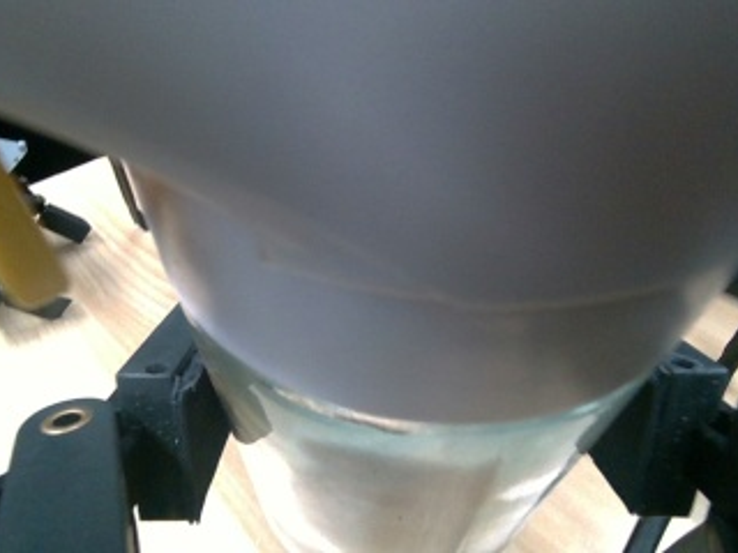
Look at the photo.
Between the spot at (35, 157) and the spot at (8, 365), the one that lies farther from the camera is the spot at (35, 157).
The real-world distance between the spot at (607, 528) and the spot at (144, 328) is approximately 13.3 in.
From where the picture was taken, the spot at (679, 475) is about 3.0 in away.
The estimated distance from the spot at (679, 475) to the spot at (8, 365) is 16.3 in.
